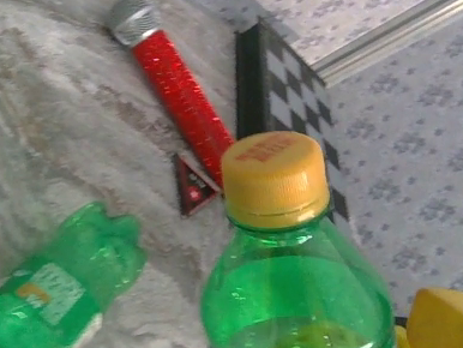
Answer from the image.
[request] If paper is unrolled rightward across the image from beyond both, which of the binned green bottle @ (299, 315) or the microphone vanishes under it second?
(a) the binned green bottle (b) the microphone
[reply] (a) the binned green bottle
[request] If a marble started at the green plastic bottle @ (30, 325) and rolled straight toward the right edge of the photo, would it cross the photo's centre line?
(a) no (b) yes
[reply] (b) yes
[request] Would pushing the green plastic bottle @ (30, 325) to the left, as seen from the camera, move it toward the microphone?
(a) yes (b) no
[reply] (b) no
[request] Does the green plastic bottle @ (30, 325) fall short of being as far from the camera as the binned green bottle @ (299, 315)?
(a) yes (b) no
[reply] (b) no
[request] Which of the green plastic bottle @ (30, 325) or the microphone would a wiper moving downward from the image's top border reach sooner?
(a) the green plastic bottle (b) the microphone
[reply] (b) the microphone
